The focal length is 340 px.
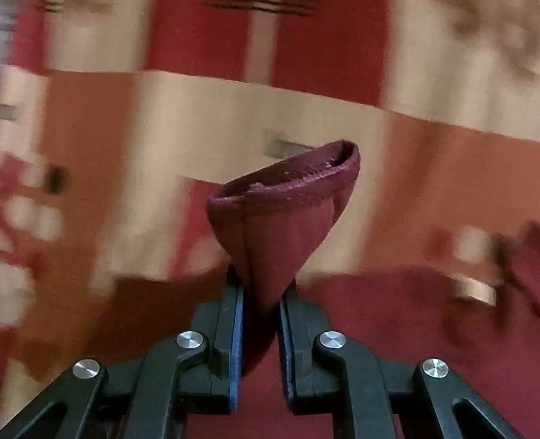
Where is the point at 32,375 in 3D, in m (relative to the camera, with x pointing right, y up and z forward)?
(-0.213, -0.147, 0.227)

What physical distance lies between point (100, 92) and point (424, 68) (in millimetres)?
329

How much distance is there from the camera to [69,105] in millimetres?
305

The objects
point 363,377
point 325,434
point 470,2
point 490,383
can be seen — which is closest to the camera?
point 363,377

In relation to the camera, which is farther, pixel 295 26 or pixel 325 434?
pixel 295 26

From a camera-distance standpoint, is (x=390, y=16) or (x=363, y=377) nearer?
(x=363, y=377)

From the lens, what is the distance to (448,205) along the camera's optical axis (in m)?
0.305

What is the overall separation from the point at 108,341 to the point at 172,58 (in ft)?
0.899

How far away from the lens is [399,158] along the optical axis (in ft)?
0.982

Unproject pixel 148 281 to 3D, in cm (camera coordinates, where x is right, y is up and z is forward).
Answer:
(-11.4, -5.9, 29.9)

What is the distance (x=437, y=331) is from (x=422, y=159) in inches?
6.38

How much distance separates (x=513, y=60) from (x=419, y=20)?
12.0 centimetres

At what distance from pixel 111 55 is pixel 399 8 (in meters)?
0.296

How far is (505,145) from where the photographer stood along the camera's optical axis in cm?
28.8

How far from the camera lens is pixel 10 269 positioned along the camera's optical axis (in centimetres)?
27.4

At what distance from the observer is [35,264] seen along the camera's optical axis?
11.81 inches

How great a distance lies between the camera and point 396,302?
0.290 m

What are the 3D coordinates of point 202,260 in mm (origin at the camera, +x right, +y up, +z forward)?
(-62, -38, 309)

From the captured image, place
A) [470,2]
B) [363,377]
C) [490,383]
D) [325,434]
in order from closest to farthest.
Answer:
[363,377], [325,434], [490,383], [470,2]

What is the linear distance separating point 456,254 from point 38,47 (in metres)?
0.515

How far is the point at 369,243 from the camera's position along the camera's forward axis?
313 millimetres

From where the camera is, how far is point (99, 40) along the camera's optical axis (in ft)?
0.949
